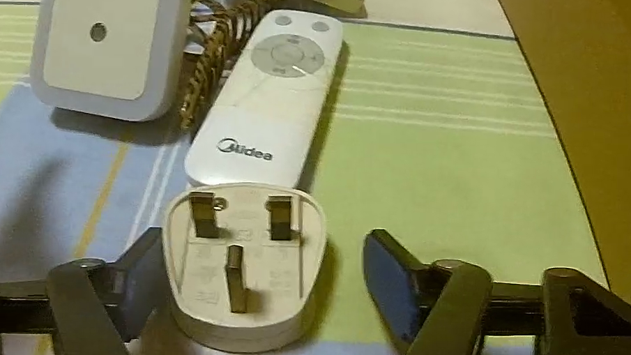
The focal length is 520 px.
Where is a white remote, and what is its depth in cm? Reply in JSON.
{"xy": [259, 127], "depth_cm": 19.3}
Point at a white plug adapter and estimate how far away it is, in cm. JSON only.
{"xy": [242, 247], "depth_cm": 14.8}
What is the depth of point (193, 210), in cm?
15.1
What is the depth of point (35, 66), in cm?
20.6
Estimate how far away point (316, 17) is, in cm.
25.0
